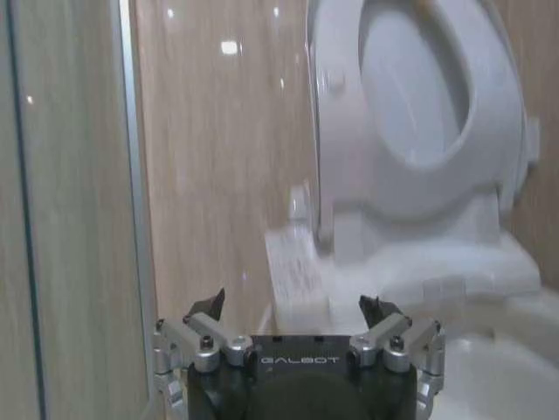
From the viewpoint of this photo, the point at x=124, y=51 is 751 mm away.
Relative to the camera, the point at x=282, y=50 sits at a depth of 825 mm.
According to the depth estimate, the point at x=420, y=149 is 564 mm from the camera.
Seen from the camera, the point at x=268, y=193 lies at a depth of 803 mm.
